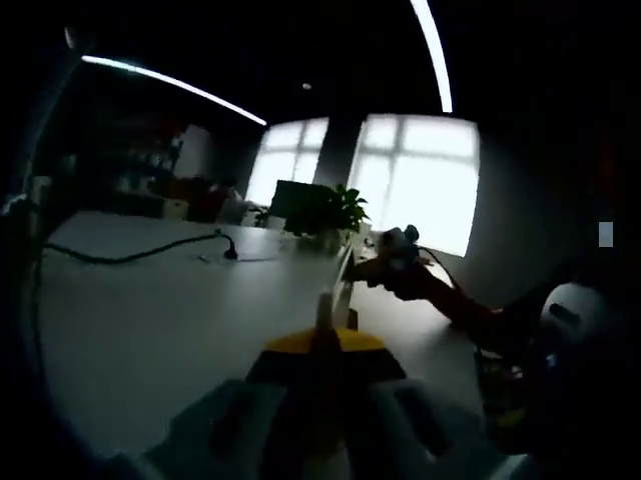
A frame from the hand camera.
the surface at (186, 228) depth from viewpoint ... 73.5 centimeters
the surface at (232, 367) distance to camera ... 16.3 centimeters
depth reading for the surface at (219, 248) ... 59.0 centimeters
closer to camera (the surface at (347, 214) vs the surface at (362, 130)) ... The surface at (347, 214)
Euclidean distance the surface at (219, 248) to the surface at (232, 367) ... 49.8 centimeters
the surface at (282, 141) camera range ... 380.2 centimeters
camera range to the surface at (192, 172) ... 401.4 centimeters
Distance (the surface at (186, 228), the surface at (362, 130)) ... 294.8 centimeters
